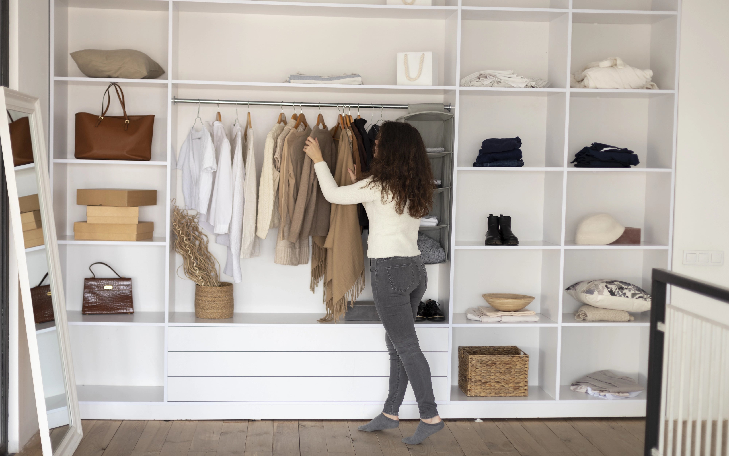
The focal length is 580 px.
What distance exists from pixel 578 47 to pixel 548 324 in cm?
176

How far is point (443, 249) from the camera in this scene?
3.37m

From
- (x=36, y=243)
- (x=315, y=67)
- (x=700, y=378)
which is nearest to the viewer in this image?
(x=700, y=378)

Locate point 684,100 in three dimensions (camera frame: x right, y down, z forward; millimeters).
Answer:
(1888, -753, 3393)

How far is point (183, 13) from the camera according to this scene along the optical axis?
3.45 m

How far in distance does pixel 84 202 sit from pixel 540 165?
275 cm

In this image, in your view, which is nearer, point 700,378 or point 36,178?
point 700,378

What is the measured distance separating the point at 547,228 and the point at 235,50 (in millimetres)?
2222

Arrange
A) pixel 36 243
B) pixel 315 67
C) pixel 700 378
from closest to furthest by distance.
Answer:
1. pixel 700 378
2. pixel 36 243
3. pixel 315 67

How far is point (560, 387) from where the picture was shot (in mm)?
3584

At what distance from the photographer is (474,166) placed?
3.43 meters

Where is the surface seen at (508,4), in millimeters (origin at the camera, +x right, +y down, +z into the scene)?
(904, -1403, 3621)

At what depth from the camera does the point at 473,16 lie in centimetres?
345

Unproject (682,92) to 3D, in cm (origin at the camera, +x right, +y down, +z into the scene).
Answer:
(187, -80, 339)

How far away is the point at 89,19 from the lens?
3.41 meters

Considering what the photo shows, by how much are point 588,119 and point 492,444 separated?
208 cm

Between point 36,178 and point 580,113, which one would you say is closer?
point 36,178

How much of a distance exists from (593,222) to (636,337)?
3.04 ft

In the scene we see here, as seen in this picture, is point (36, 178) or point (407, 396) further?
point (407, 396)

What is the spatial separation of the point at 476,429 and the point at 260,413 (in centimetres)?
121

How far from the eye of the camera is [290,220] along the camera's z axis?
10.7ft

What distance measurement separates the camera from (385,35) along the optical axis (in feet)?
11.7

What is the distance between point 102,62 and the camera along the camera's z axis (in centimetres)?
313
